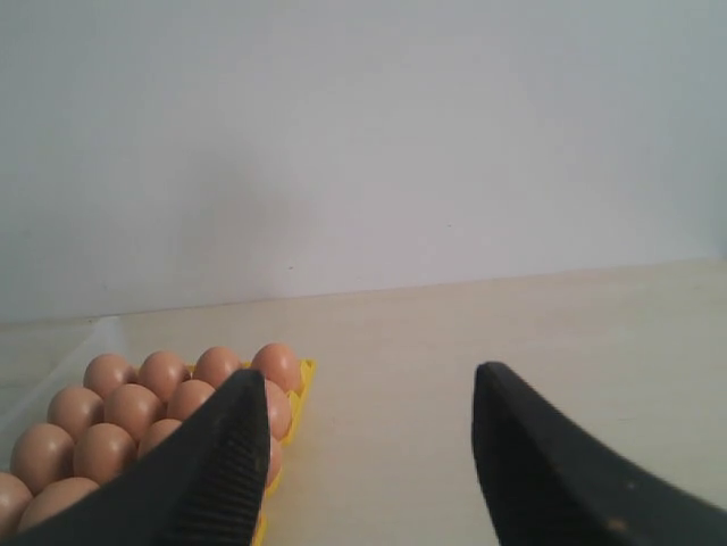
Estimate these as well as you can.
1. Tell me the distance between the camera and point (593, 193).
Point (593, 193) sits about 69 cm away.
2. Which is further into the scene, point (493, 205) or point (542, 379)?
The farther one is point (493, 205).
3. Which has the larger depth value, point (688, 204) or point (281, 480)?
Point (688, 204) is the farther one.
4. Measure point (542, 379) to point (688, 204), straight line.
I get 35 cm.
